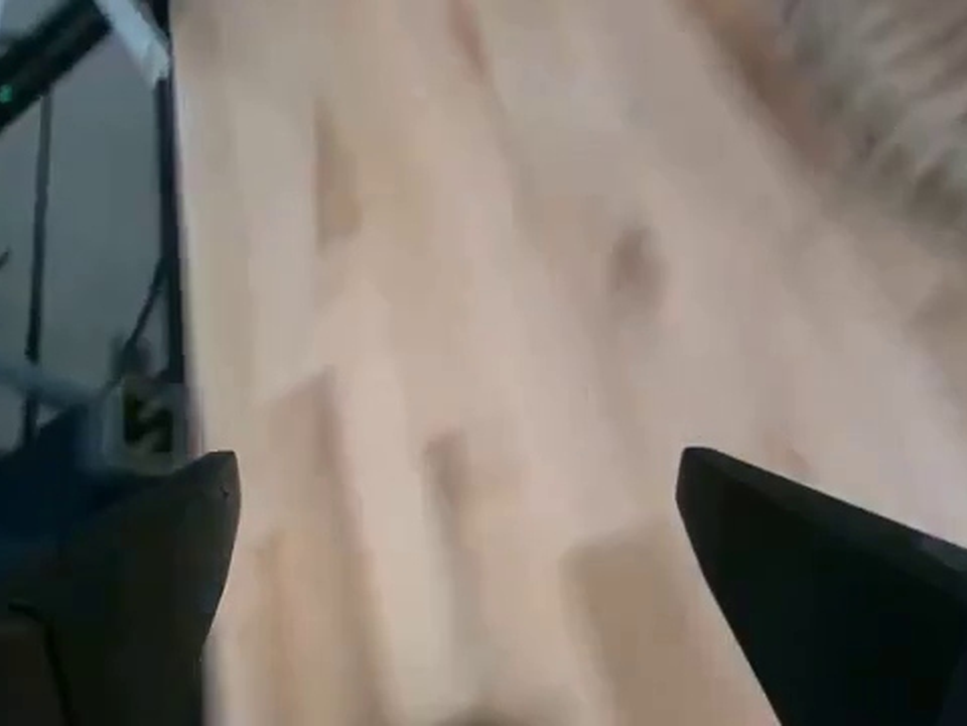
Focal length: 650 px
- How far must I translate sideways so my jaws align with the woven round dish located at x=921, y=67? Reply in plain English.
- Roughly 17.2 centimeters right for the woven round dish located at x=921, y=67.
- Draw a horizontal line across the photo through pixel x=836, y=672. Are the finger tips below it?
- No.
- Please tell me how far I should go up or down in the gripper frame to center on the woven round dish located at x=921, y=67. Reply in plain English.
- Around 7.3 centimeters up, I think.
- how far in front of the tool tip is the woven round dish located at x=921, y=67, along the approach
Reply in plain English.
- Around 15.6 centimeters forward.
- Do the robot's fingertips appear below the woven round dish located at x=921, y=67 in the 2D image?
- Yes.
